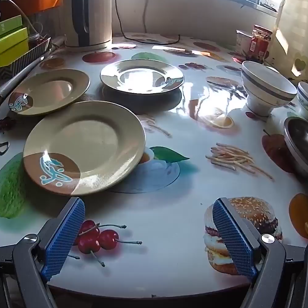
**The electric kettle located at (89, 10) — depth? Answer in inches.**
13.9 in

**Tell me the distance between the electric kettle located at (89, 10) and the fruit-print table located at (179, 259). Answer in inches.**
21.0 in

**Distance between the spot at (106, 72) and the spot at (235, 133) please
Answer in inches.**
9.5 in

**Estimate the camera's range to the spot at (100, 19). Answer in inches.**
15.3 in

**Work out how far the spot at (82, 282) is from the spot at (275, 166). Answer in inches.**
10.3 in

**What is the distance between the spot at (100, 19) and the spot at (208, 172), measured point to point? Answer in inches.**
18.2 in

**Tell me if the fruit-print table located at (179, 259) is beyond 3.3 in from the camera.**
Yes

